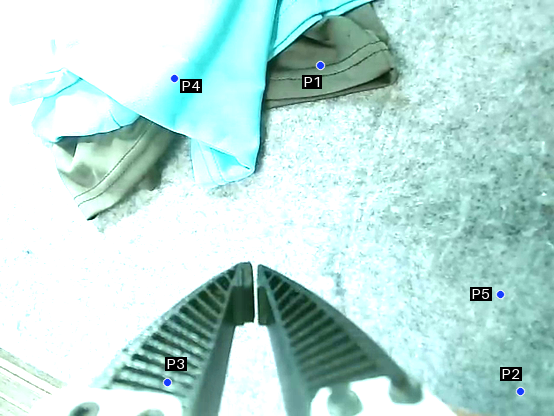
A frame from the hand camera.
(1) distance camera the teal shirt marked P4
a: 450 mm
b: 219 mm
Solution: b
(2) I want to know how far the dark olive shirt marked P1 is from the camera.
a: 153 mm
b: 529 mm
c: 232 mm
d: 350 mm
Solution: c
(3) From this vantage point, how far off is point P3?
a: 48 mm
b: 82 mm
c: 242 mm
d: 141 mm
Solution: b
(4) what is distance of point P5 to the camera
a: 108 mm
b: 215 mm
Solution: b
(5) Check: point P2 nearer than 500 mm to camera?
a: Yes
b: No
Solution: a
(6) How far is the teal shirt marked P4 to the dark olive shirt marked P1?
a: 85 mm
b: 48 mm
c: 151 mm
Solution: a
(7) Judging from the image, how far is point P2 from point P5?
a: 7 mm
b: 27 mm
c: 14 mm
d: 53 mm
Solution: d
